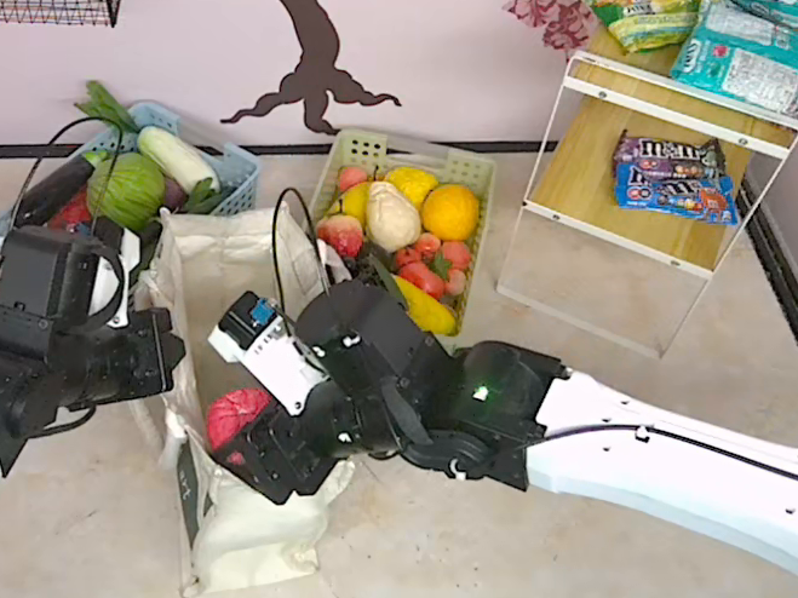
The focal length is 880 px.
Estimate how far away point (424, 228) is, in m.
1.094
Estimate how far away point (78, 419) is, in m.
0.665
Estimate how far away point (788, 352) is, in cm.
103.1
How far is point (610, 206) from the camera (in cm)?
95.3
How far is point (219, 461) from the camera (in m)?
0.696
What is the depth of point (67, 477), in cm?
93.2
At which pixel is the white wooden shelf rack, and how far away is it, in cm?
(690, 87), 78.2 cm
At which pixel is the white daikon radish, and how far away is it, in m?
(188, 166), 1.153 m
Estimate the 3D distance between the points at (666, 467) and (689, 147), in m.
0.595
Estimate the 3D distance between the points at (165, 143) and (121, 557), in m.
0.513
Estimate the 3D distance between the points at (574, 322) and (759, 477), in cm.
59.3
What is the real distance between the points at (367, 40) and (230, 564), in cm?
67.3
